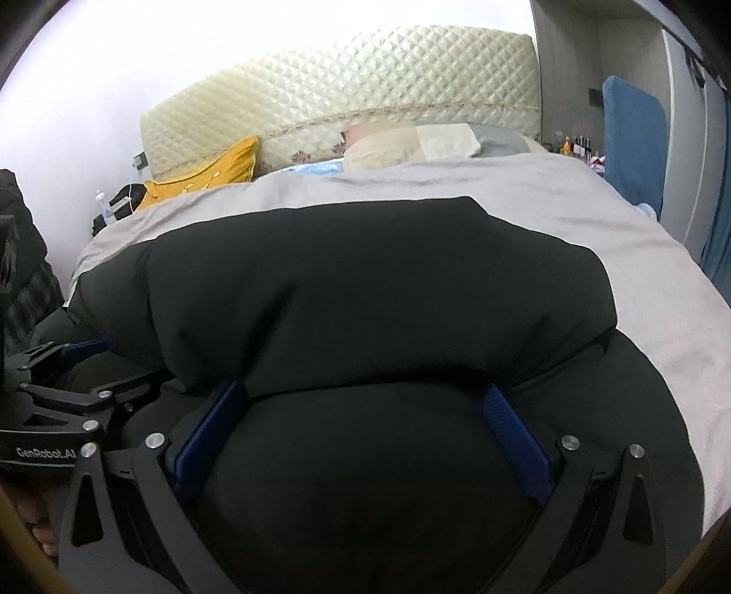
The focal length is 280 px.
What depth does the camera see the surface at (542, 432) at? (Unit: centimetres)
Around 6.6 cm

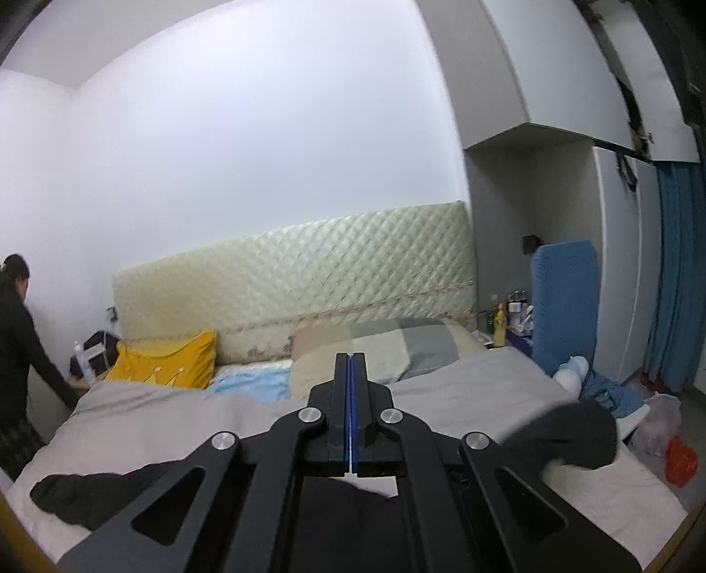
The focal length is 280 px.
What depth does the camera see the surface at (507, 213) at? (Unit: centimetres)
Around 108.1 cm

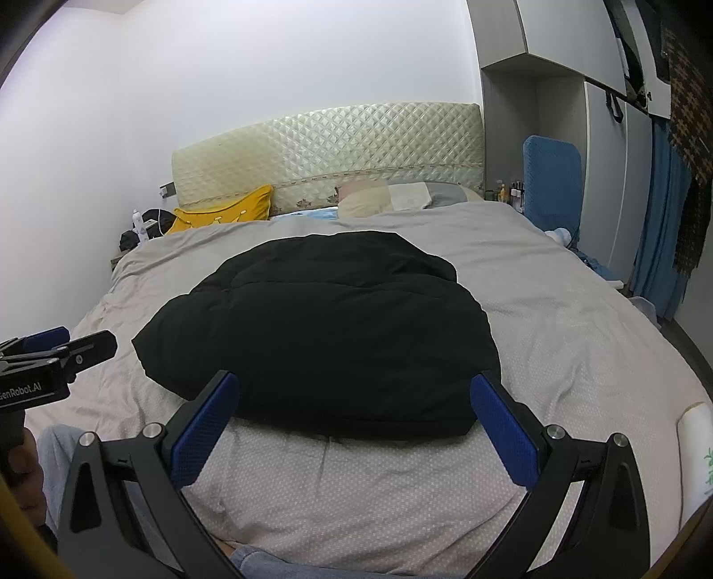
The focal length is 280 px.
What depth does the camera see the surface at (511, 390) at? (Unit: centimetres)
Around 32.3 cm

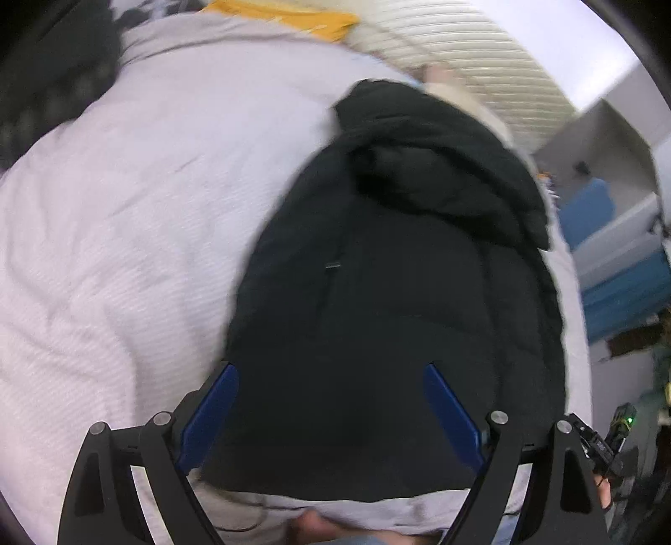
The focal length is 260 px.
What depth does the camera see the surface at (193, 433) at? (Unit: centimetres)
Around 6.6 cm

